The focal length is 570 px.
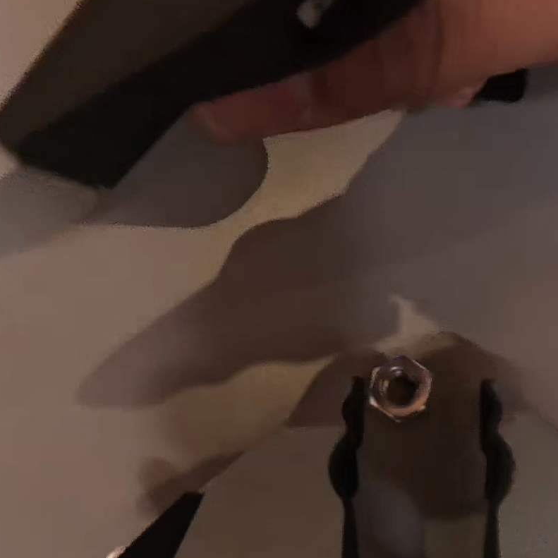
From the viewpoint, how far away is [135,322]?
0.611 feet

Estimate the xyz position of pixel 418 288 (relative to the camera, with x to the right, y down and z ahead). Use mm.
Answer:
(41, 3, 168)

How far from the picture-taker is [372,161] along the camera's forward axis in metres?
0.19

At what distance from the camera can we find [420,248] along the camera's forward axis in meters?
0.17

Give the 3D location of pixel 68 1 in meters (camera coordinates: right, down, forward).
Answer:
(-0.018, -0.024, 0.069)

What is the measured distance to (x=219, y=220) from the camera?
0.19 meters

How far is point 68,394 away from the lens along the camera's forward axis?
0.18m

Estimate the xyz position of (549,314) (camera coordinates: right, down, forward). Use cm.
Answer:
(7.8, 0.9, 15.5)

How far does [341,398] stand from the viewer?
118 mm

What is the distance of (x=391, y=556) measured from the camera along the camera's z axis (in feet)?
0.47

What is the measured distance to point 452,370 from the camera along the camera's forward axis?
0.16m

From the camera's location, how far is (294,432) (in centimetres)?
10.8
